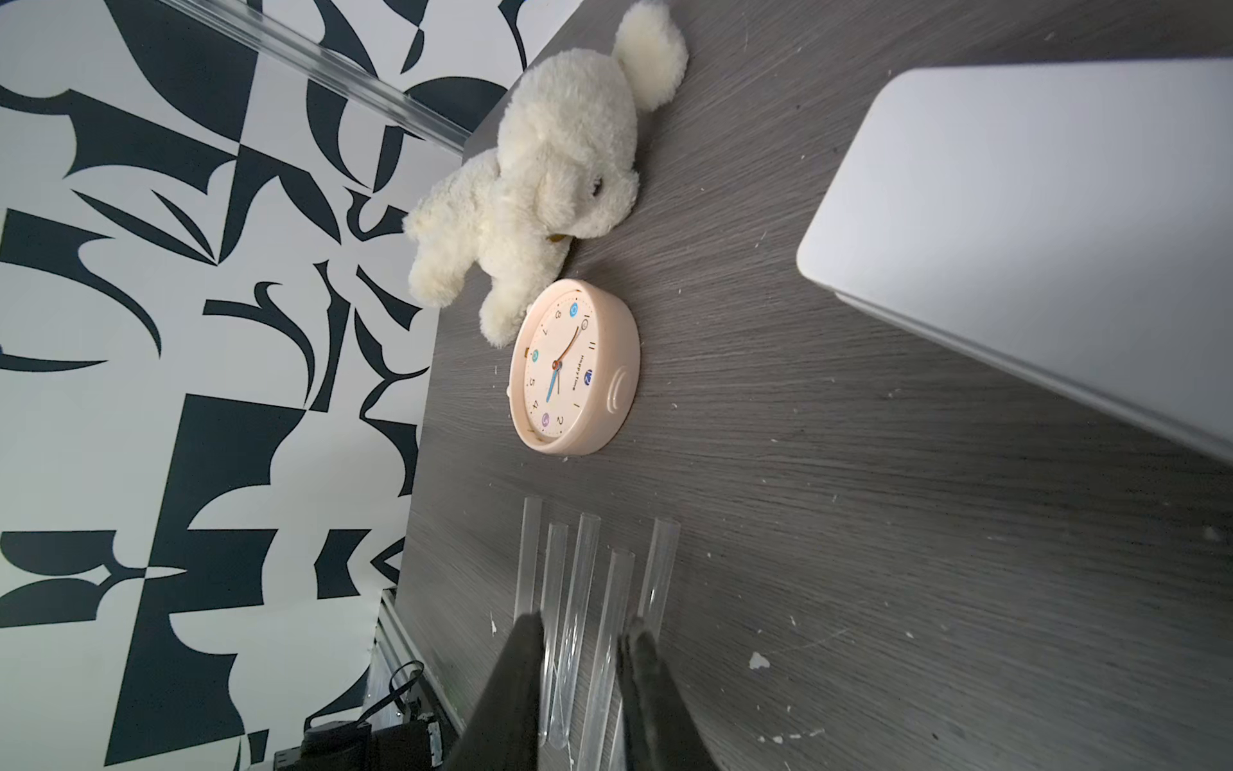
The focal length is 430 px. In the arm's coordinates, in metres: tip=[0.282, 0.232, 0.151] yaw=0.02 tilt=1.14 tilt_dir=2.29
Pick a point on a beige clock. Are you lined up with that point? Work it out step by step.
Beige clock: pixel (575, 349)
Going straight down, the gripper lands at: (881, 593)
Gap right in the picture ≈ -0.150 m
Gap up in the picture ≈ 0.136 m
Picture right, in the arm's axes = (cos(yaw), sin(yaw)) = (cos(0.02), sin(0.02)) = (1.000, 0.020)
Picture up, in the arm's axes = (-sin(yaw), cos(yaw)) = (-0.020, 1.000)
Move = gap right × picture right + gap up × picture up = -0.150 × (1.000, 0.020) + 0.136 × (-0.020, 1.000) = (-0.153, 0.133) m
Target = tip + move = (0.282, 0.232) + (-0.153, 0.133) = (0.129, 0.365) m
Distance to move = √((-0.153)² + 0.133²) = 0.203 m
Lined up (within 0.02 m)? 0.203 ≥ 0.02, so no
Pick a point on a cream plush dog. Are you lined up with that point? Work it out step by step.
Cream plush dog: pixel (550, 188)
Going straight down, the gripper lands at: (881, 593)
Gap right in the picture ≈ -0.116 m
Gap up in the picture ≈ 0.216 m
Picture right, in the arm's axes = (cos(yaw), sin(yaw)) = (cos(0.02), sin(0.02)) = (1.000, 0.020)
Picture up, in the arm's axes = (-sin(yaw), cos(yaw)) = (-0.020, 1.000)
Move = gap right × picture right + gap up × picture up = -0.116 × (1.000, 0.020) + 0.216 × (-0.020, 1.000) = (-0.120, 0.214) m
Target = tip + move = (0.282, 0.232) + (-0.120, 0.214) = (0.162, 0.446) m
Distance to move = √((-0.120)² + 0.214²) = 0.245 m
Lined up (within 0.02 m)? 0.245 ≥ 0.02, so no
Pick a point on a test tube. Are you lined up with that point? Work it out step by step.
Test tube: pixel (588, 523)
Going straight down, the gripper lands at: (881, 593)
Gap right in the picture ≈ -0.179 m
Gap up in the picture ≈ 0.028 m
Picture right, in the arm's axes = (cos(yaw), sin(yaw)) = (cos(0.02), sin(0.02)) = (1.000, 0.020)
Picture up, in the arm's axes = (-sin(yaw), cos(yaw)) = (-0.020, 1.000)
Move = gap right × picture right + gap up × picture up = -0.179 × (1.000, 0.020) + 0.028 × (-0.020, 1.000) = (-0.180, 0.024) m
Target = tip + move = (0.282, 0.232) + (-0.180, 0.024) = (0.102, 0.256) m
Distance to move = √((-0.180)² + 0.024²) = 0.182 m
Lined up (within 0.02 m)? 0.182 ≥ 0.02, so no
